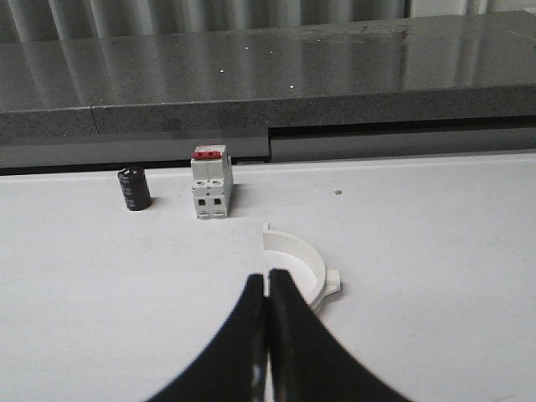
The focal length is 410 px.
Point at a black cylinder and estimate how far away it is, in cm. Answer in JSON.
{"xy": [132, 180], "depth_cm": 46.9}
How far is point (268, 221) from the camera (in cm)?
45.7
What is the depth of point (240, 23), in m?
1.095
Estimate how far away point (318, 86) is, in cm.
55.7
